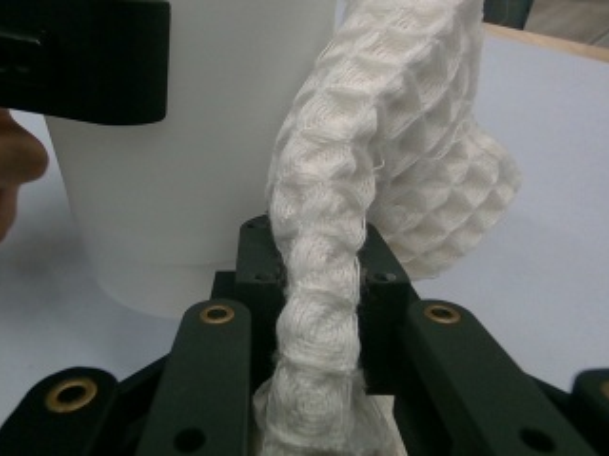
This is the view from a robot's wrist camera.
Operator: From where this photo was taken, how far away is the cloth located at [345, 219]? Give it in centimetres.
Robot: 7.9
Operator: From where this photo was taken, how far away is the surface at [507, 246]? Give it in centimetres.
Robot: 20.5
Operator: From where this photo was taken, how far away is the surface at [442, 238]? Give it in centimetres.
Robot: 14.4
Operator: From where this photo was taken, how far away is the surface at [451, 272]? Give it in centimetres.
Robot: 19.2
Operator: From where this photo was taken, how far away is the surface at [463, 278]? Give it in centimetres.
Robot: 19.0
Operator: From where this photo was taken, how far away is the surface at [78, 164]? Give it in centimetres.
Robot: 12.7
